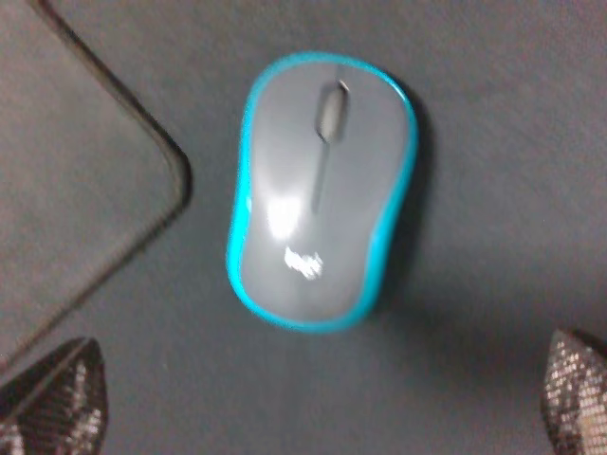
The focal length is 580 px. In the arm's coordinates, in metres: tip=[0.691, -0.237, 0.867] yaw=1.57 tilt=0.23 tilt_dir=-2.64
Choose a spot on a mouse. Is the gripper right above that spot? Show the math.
Mouse: at (327, 152)
Spot straight below the gripper: (330, 275)
Gap right in the picture ≈ -0.002 m
Gap up in the picture ≈ 0.041 m
Picture right, in the arm's axes = (cos(yaw), sin(yaw)) = (cos(1.57), sin(1.57)) = (0.001, 1.000)
Picture up, in the arm's axes = (-sin(yaw), cos(yaw)) = (-1.000, 0.001)
Move = gap right × picture right + gap up × picture up = -0.002 × (0.001, 1.000) + 0.041 × (-1.000, 0.001) = (-0.041, -0.002) m
New position = tip + move = (0.691, -0.237) + (-0.041, -0.002) = (0.650, -0.239) m
Distance to move = √((-0.041)² + (-0.002)²) = 0.041 m
Lined up (within 0.02 m)? 0.041 ≥ 0.02, so no
